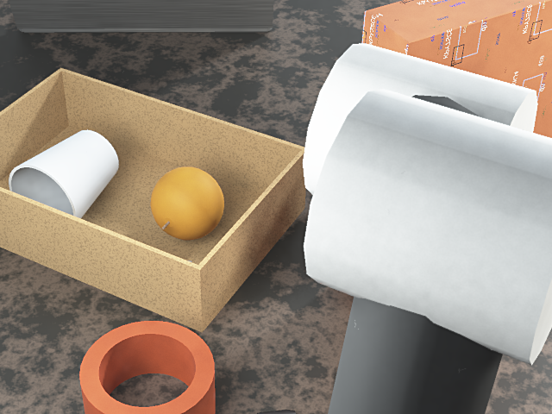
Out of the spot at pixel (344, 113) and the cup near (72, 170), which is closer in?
the spot at pixel (344, 113)

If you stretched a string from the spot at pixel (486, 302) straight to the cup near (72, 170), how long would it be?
roughly 623 mm

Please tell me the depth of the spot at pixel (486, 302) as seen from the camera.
roughly 377 mm

